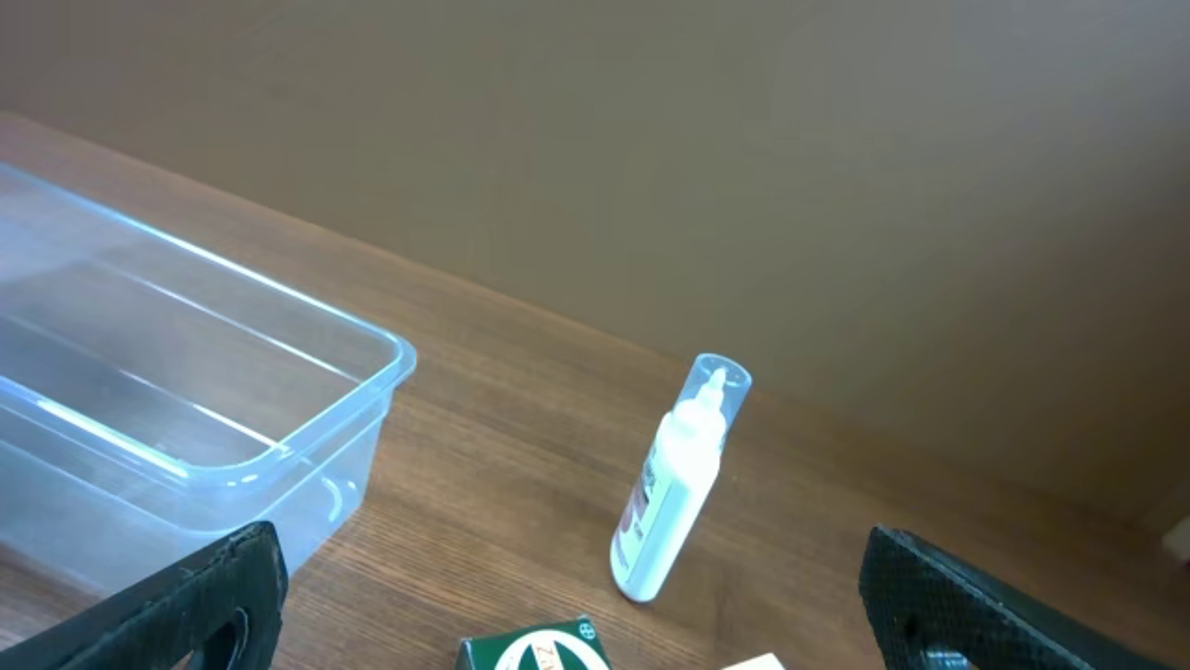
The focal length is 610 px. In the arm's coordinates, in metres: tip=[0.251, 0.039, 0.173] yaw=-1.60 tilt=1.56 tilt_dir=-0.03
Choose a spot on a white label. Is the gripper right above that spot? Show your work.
White label: pixel (651, 490)
Where the gripper would land: below the picture
Gap right in the picture ~ 0.070 m
Gap up in the picture ~ 0.178 m
Picture right, in the arm's axes = (cos(yaw), sin(yaw)) = (cos(-1.60), sin(-1.60)) = (-0.029, -1.000)
Picture up, in the arm's axes = (-sin(yaw), cos(yaw)) = (1.000, -0.029)
Move = gap right * picture right + gap up * picture up = 0.070 * (-0.029, -1.000) + 0.178 * (1.000, -0.029) = (0.176, -0.075) m
New position = tip + move = (0.251, 0.039) + (0.176, -0.075) = (0.427, -0.036) m
Length of the move = sqrt(0.176**2 + (-0.075)**2) = 0.191 m
Lined up (within 0.02 m)? 0.191 >= 0.02, so no
